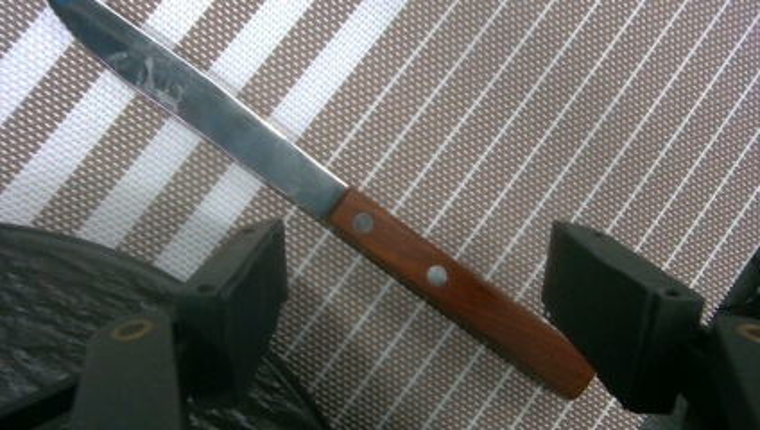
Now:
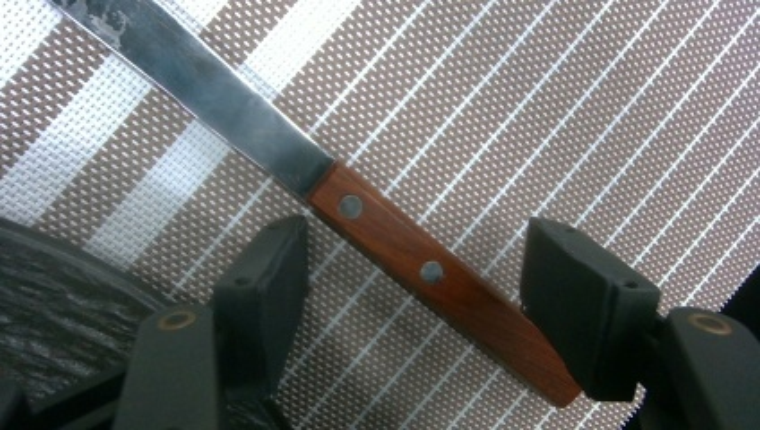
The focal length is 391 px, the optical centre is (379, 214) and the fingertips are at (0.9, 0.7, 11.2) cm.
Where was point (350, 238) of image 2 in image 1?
[364, 251]
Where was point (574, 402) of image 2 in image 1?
[585, 394]
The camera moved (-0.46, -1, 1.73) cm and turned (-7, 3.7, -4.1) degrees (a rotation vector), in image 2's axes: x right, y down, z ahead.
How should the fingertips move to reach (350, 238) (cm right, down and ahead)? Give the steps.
Same point in image 1: (364, 251)
Lens distortion: small
With the camera's turn undone = (364, 251) rotated by (7, -3.7, 4.1) degrees = (338, 201)
Disparity in y = 201 − 238 = -37 px
Pixels from centre = 201 − 214 = -13 px
Depth = (focal length × move down − pixels from centre × move ahead) / disparity = (391 × (-1) − (-13) × 1.73) / (-37) = (-391 − (-22.49)) / (-37) = -368.51 / (-37) = 10.0 cm
Right of the camera = (x − centre x) × depth / focal length = (350 − 379) × 10.0 / 391 = -0.7 cm
Down from the camera = (y − centre y) × depth / focal length = (238 − 214) × 10.0 / 391 = 0.6 cm
Offset = (right, down, depth) − fingertips = (-0.7, 0.6, 10.0) − (0.9, 0.7, 11.2) = (-1.6, -0.1, -1.2) cm
Between the fingers? yes
